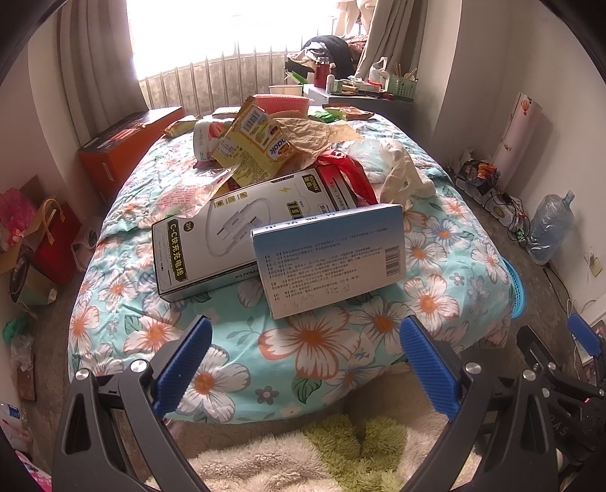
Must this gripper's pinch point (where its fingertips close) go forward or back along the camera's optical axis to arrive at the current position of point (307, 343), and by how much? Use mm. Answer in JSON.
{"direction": "forward", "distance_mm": 46}

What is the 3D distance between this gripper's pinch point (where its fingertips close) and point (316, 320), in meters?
0.066

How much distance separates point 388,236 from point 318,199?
77 mm

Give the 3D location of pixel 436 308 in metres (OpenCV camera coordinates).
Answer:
(0.131, 0.053, 0.197)

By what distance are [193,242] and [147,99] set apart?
2.465 metres

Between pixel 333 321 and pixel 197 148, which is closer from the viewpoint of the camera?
pixel 333 321

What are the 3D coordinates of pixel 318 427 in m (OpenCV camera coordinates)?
(0.014, 0.158, 0.171)

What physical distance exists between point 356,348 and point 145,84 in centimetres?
260.8

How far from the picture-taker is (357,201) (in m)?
0.238

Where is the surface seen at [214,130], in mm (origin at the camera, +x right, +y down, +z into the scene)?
(-121, -169, 268)

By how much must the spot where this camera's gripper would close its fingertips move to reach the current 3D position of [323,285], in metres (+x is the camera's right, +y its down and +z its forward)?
(0.016, -0.010, 0.056)

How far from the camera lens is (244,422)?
14.8 cm

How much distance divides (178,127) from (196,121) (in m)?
0.044

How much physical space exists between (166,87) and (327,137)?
2.358 metres

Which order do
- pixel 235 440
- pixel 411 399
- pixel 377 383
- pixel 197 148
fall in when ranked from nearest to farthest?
pixel 235 440
pixel 411 399
pixel 377 383
pixel 197 148

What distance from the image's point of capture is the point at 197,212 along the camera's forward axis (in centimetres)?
20.1

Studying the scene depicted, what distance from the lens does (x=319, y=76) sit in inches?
39.73

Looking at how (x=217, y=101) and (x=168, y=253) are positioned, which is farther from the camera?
(x=217, y=101)

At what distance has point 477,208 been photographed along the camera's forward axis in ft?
3.600

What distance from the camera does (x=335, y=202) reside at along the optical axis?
0.741ft

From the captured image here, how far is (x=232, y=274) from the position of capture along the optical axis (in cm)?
19.9

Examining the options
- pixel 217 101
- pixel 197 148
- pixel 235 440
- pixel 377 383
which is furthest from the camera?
pixel 217 101

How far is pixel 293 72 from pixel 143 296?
172.3 cm

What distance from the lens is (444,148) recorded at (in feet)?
3.988

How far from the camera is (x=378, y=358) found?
0.576 feet

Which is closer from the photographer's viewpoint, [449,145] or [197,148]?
[197,148]

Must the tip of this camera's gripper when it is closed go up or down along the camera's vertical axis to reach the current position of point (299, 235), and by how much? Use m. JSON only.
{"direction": "up", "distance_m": 0.049}
